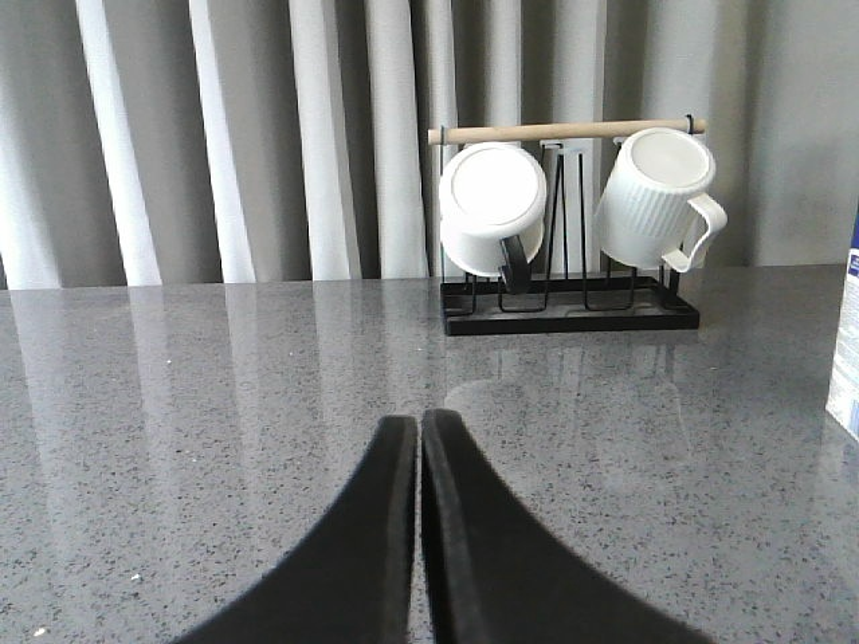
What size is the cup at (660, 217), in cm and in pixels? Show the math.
Actual span ~ 11.6 cm
Opposite edges: (641, 267), (692, 137)
Span in the image = sqrt((692 - 641)**2 + (267 - 137)**2) = 140 px
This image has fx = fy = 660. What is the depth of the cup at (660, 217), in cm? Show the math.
Depth = focal length * actual span / span in the image = 660 * 11.6 / 140 = 54.7 cm
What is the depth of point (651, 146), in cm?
54.5
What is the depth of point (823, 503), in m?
0.334
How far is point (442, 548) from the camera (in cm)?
8.2
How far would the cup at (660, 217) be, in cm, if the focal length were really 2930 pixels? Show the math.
Depth = focal length * actual span / span in the image = 2930 * 11.6 / 140 = 242.8 cm
